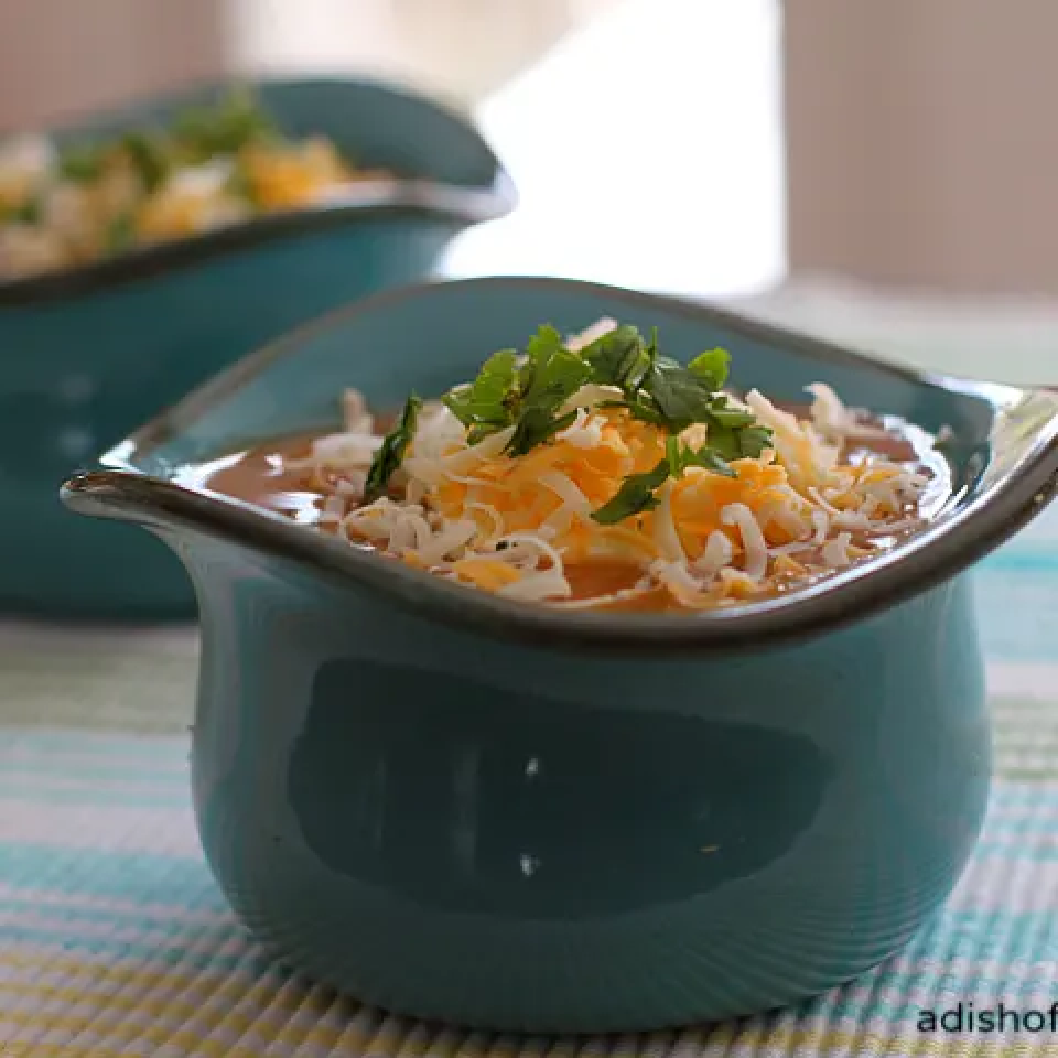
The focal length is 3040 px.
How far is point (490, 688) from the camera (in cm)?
37.7
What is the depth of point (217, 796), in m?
0.41
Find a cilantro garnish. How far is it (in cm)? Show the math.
Position in the image: (598, 366)
Edge pixels: (408, 406), (770, 433)
Size in pixels = sqrt((770 - 408)^2 + (433 - 406)^2) = 363 px
True size: about 5.0 cm
Depth = focal length * true size / size in pixels = 3040 * 5.0 / 363 = 41.9 cm
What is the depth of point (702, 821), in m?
0.38
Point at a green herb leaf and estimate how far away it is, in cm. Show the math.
Position in the image: (545, 391)
Edge pixels: (523, 455), (560, 336)
Size in pixels = sqrt((560 - 523)^2 + (455 - 336)^2) = 125 px
True size: about 1.7 cm
Depth = focal length * true size / size in pixels = 3040 * 1.7 / 125 = 41.3 cm
